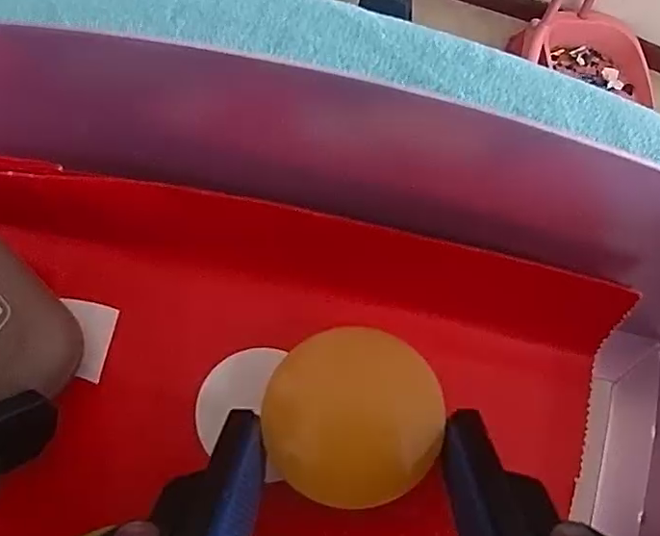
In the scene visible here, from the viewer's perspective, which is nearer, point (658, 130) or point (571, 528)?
point (571, 528)

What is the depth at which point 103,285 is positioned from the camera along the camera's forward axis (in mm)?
143

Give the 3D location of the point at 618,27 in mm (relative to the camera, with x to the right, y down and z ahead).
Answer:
(567, -481, 1001)

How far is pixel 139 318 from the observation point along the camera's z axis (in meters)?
0.140

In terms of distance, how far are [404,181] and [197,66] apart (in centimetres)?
4.3

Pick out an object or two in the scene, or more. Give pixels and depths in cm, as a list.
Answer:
- orange ball (354, 418): 11.4 cm
- lilac-walled box (253, 129): 10.7 cm
- teal towel (541, 72): 17.8 cm

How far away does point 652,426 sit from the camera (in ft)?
0.426

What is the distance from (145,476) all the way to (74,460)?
0.019 meters

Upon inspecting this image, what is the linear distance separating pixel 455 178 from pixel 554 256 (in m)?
0.030

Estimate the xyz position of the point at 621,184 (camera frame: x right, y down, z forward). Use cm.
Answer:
(5.0, -1.5, 9.3)

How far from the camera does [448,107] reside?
0.091m

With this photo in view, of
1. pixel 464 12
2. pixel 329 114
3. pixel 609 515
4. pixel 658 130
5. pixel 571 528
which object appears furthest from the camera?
pixel 464 12

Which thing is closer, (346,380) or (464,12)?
(346,380)

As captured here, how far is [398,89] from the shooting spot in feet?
0.297

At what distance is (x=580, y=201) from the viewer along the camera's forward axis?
0.100m

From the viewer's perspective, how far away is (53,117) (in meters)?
0.116

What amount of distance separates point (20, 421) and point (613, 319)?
129 mm

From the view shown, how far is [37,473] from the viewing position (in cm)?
12.7
